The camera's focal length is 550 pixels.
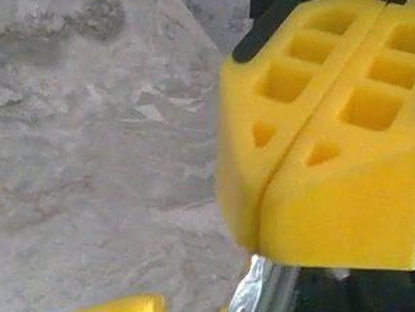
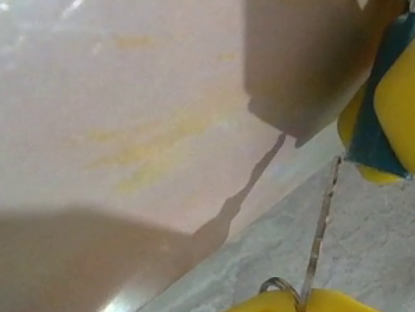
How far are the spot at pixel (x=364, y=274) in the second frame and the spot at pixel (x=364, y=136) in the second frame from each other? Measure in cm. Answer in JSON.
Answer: {"value_cm": 19.7}
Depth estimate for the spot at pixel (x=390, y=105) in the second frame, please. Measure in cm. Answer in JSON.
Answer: {"value_cm": 8.3}
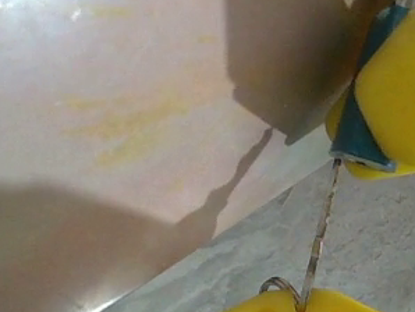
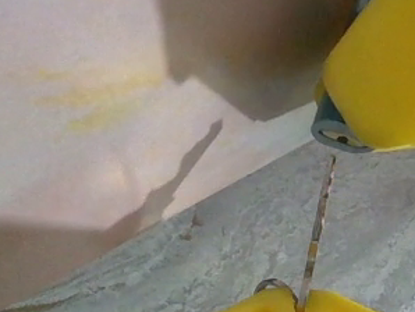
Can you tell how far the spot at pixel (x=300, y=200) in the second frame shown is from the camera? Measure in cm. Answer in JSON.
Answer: {"value_cm": 26.8}
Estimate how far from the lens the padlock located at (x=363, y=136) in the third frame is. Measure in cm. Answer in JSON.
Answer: {"value_cm": 8.7}
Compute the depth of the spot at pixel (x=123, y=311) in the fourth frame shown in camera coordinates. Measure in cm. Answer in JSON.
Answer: {"value_cm": 18.8}
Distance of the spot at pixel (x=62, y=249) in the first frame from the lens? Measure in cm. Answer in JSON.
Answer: {"value_cm": 39.4}
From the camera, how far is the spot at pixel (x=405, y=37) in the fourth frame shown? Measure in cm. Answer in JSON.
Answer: {"value_cm": 6.9}
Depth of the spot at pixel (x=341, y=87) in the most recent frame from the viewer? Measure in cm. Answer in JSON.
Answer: {"value_cm": 7.4}
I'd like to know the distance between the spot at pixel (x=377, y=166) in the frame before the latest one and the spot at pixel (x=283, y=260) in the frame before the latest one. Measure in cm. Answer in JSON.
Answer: {"value_cm": 17.0}
